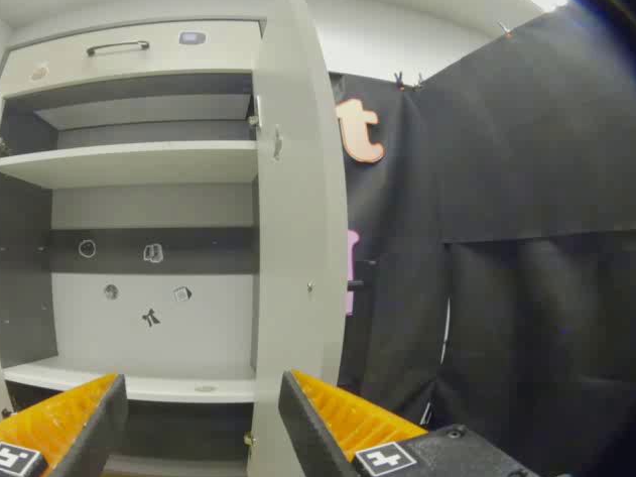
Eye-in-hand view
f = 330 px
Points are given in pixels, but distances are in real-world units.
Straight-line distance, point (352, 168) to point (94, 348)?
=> Straight line: 101.4cm.
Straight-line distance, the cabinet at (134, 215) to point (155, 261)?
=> Straight line: 13.4cm.
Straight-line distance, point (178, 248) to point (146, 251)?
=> Straight line: 7.6cm.
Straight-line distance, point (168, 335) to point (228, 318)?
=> Straight line: 14.9cm.
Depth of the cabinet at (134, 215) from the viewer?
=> Around 64.2cm.
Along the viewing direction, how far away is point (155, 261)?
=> Roughly 65.4cm.
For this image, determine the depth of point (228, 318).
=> I'd say 70.2cm.
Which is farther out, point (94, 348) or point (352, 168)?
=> Probably point (352, 168).
